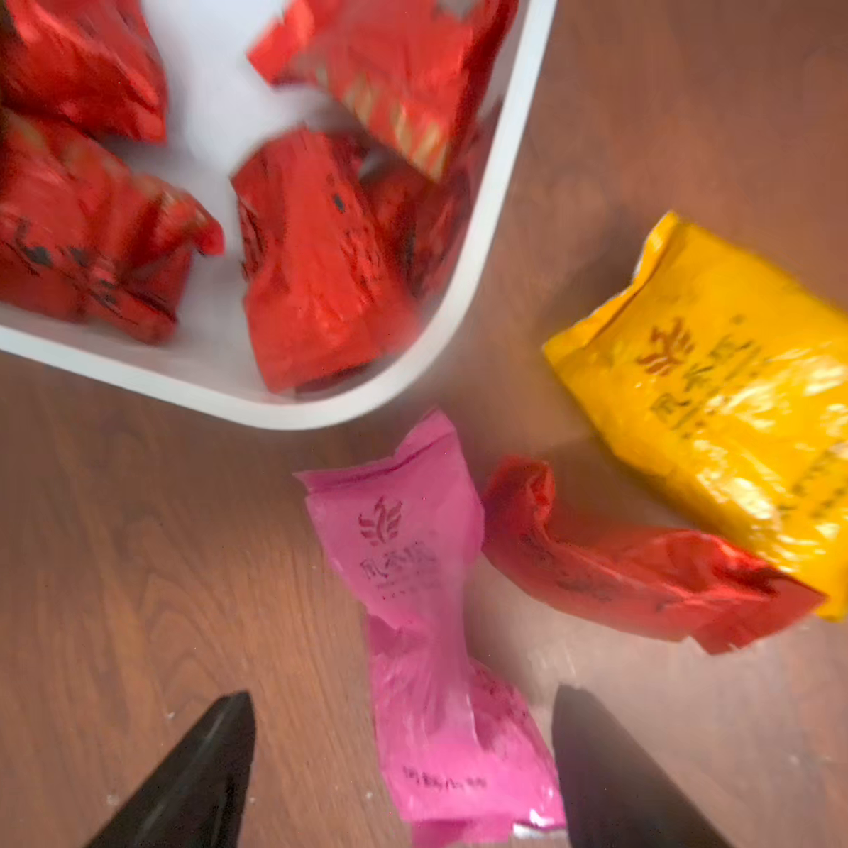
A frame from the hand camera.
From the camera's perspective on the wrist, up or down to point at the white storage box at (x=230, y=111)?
up
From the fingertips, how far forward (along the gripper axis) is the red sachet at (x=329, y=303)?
8.0 centimeters
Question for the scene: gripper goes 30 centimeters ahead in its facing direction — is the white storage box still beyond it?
no
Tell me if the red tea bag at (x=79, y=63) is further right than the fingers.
no
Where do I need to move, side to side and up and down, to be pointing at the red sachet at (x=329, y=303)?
2.4 centimeters to the left, 5.6 centimeters up
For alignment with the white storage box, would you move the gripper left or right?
left
